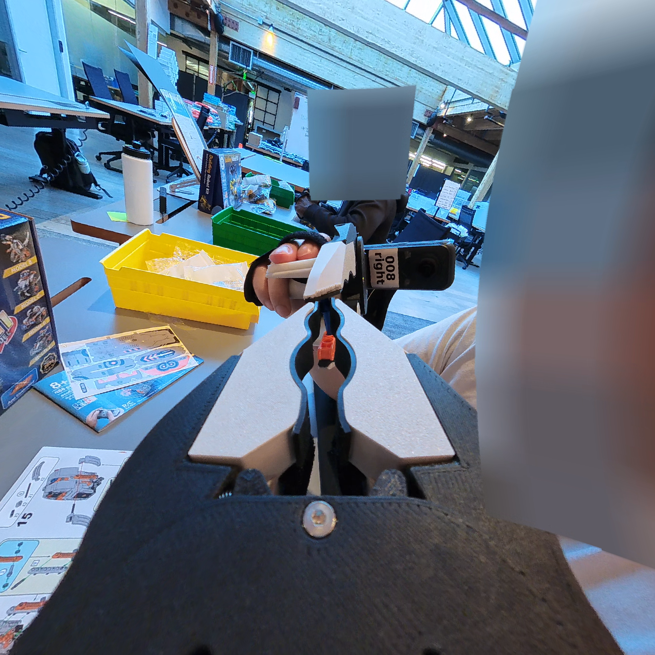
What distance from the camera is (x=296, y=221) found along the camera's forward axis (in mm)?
1429

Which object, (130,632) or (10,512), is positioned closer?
(130,632)

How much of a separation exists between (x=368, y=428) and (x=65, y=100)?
358.1 cm

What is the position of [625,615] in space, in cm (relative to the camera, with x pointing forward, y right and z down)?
(19.9, 21.5, 20.8)

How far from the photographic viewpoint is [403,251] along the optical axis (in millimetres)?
259

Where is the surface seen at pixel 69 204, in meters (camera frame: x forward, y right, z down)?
(2.481, -2.327, -1.107)

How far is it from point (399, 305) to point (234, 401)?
9.597 ft

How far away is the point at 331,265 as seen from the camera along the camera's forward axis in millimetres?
158

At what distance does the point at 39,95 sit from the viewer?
2.076 m

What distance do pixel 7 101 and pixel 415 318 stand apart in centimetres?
320.8

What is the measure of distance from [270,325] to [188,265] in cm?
23.7

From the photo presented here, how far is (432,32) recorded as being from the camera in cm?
487.5

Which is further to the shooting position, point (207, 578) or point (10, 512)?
point (10, 512)

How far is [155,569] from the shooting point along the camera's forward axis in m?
0.044

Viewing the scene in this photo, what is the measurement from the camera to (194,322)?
1.955 feet

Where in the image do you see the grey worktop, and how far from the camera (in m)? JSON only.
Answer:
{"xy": [88, 315], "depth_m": 0.517}

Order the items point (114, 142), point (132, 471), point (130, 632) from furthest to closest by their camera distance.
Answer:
1. point (114, 142)
2. point (132, 471)
3. point (130, 632)

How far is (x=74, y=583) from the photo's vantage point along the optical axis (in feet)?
0.151
